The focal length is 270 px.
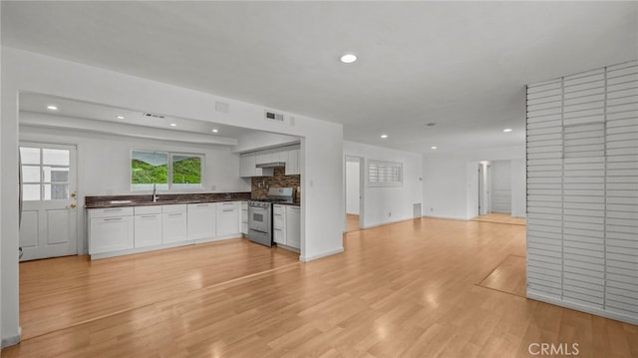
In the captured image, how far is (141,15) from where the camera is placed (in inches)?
72.1

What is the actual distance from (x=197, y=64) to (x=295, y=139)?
254cm

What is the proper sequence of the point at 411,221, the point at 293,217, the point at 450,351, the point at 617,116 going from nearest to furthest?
the point at 450,351
the point at 617,116
the point at 293,217
the point at 411,221

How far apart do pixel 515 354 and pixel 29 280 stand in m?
5.79

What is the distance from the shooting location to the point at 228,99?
360 cm

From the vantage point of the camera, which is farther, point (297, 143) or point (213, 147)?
point (213, 147)

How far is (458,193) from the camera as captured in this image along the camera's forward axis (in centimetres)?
941

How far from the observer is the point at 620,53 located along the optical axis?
7.97ft

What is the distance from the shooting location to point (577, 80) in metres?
2.91

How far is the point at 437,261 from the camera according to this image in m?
4.59

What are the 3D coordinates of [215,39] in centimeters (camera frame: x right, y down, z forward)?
(-82, -111, 214)

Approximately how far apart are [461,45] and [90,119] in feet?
19.0

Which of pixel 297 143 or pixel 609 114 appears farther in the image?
pixel 297 143

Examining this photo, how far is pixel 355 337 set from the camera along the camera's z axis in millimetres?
2365

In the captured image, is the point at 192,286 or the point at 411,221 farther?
the point at 411,221

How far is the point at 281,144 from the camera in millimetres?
5617

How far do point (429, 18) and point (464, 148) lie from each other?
793 cm

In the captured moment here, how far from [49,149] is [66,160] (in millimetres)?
296

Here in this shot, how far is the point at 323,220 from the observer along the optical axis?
4.95 metres

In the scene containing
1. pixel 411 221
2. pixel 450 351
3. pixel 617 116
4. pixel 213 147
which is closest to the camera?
pixel 450 351

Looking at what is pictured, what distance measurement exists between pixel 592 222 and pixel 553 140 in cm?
95

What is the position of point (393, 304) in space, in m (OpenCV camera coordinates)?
(0.83, 1.40, 2.99)

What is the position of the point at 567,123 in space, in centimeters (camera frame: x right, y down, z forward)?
(275, -62, 297)
